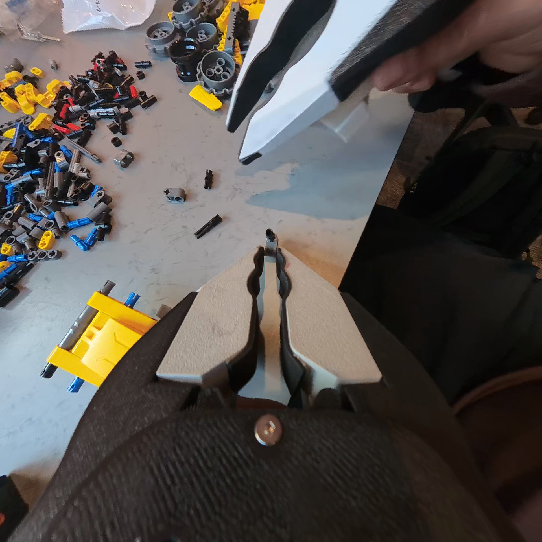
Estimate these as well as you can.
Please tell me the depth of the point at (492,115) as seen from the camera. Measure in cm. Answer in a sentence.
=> In camera coordinates, the point at (492,115) has a depth of 78.3 centimetres.
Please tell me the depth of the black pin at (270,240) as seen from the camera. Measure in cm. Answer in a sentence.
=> In camera coordinates, the black pin at (270,240) has a depth of 14.8 centimetres.
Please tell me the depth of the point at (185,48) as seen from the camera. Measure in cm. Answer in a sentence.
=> In camera coordinates, the point at (185,48) has a depth of 22.0 centimetres.
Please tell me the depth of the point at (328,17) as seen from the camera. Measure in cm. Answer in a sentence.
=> In camera coordinates, the point at (328,17) has a depth of 9.7 centimetres.
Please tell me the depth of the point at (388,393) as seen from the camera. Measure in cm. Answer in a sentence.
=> In camera coordinates, the point at (388,393) has a depth of 6.0 centimetres.
